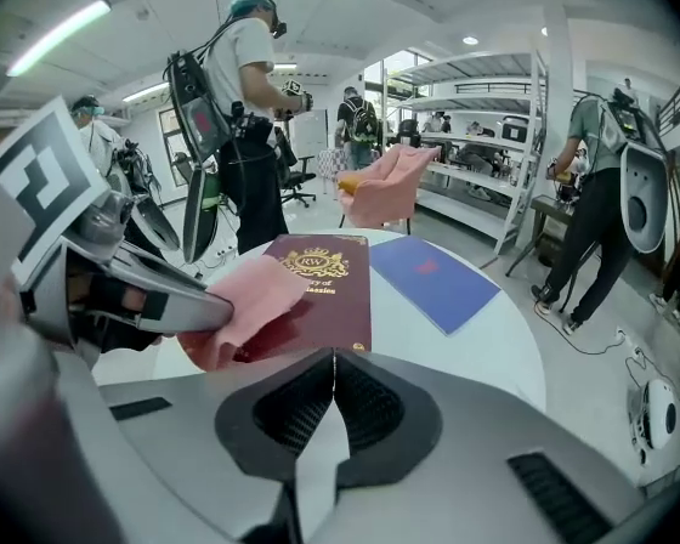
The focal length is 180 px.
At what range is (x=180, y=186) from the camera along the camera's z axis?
12.680 feet

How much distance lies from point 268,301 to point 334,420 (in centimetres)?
12.2

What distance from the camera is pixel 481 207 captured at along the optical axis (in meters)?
1.89

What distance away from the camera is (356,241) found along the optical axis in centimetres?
28.3

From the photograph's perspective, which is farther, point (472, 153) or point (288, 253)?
point (472, 153)

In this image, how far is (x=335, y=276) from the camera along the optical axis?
8.53 inches

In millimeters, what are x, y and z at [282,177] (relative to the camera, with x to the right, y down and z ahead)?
(-776, -1262, 2227)

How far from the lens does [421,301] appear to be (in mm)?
237

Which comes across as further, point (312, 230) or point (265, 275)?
point (312, 230)

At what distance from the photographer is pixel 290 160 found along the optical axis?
218.6 cm

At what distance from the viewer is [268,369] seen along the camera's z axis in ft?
0.24

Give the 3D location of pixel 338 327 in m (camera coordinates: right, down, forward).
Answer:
(-0.001, 0.049, 0.159)

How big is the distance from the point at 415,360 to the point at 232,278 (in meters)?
0.20

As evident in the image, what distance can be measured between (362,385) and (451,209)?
2.36 meters

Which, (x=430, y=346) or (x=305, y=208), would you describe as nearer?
(x=430, y=346)

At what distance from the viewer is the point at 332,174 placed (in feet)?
8.48

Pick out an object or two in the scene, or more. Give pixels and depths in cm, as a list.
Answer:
- pink armchair (384, 186): 115.8 cm
- cloth (242, 307): 14.9 cm
- blue folder (436, 281): 26.8 cm
- book (322, 276): 21.7 cm
- worktop (479, 344): 17.9 cm

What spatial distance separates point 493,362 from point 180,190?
251.93 inches
